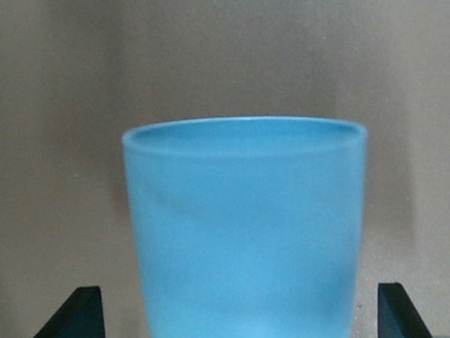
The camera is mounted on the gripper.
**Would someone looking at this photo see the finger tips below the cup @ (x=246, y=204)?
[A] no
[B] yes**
B

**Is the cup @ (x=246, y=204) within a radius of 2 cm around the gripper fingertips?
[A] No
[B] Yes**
A

